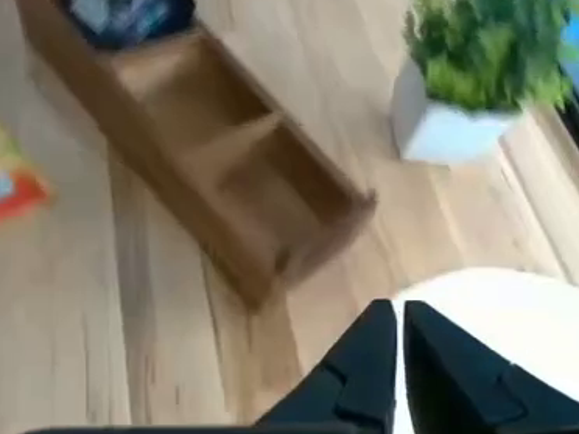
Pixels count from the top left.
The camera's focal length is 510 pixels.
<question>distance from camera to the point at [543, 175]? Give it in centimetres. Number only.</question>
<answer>41.8</answer>
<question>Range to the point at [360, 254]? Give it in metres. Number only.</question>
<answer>0.328</answer>
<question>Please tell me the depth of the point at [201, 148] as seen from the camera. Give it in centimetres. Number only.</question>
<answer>28.4</answer>
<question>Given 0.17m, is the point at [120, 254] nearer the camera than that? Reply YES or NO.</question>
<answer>NO</answer>
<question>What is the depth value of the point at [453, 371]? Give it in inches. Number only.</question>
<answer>2.7</answer>
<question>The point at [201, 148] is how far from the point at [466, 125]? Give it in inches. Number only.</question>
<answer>7.0</answer>
